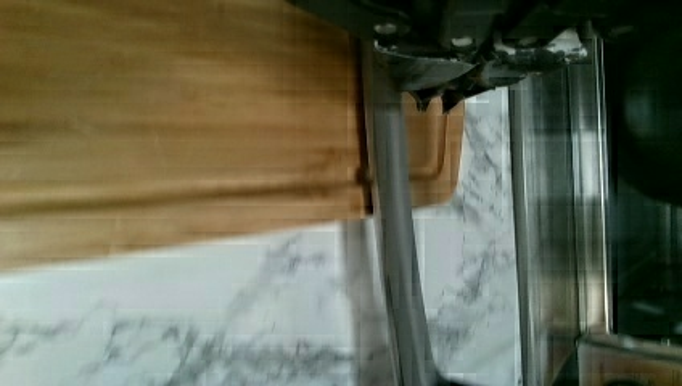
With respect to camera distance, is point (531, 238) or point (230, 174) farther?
point (531, 238)

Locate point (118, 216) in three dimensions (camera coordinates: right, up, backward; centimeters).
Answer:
(-6.9, -0.8, -14.8)

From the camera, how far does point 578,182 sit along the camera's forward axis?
0.338 metres

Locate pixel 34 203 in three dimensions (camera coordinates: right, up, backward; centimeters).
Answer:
(-8.4, -0.4, -13.3)

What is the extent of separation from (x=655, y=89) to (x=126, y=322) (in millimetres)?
325

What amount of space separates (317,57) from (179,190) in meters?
0.078

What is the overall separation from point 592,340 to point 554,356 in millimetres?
31

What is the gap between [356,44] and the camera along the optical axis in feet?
0.702

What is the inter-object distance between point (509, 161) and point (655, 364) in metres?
0.157

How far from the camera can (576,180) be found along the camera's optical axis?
33.8cm

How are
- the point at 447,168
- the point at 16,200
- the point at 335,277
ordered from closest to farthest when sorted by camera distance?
the point at 16,200, the point at 335,277, the point at 447,168

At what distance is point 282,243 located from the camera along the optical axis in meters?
0.212

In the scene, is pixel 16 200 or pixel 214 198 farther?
pixel 214 198

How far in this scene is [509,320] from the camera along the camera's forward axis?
34.6cm

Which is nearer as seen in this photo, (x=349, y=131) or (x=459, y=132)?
(x=349, y=131)

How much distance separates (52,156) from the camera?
0.136m

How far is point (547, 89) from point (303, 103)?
21.2 centimetres

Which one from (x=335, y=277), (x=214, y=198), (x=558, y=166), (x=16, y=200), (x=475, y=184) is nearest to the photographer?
(x=16, y=200)

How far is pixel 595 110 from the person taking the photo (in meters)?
0.328

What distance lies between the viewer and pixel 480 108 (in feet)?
1.038

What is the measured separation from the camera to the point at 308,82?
196 mm

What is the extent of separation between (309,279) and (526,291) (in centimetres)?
20.0

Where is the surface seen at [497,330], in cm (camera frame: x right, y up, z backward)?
(10.1, -9.6, -33.6)
